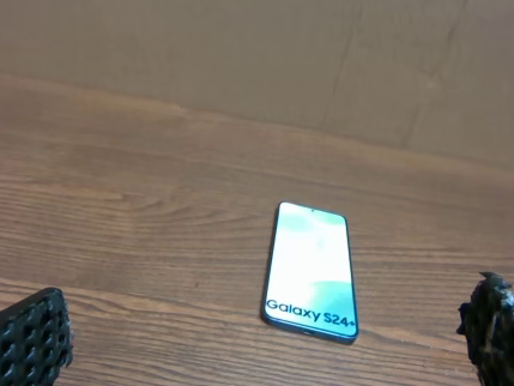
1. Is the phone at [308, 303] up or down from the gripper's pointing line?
Down
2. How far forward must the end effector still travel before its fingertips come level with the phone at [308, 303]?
15.5 cm
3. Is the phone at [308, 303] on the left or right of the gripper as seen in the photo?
Right
